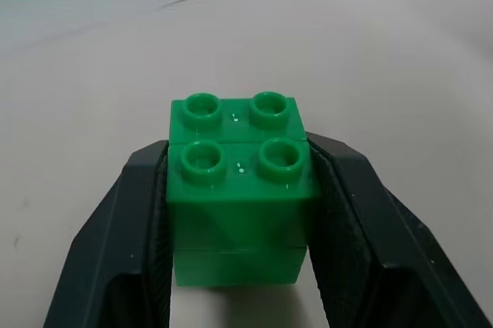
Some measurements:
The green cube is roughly 30mm across.
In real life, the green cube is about 49mm long.
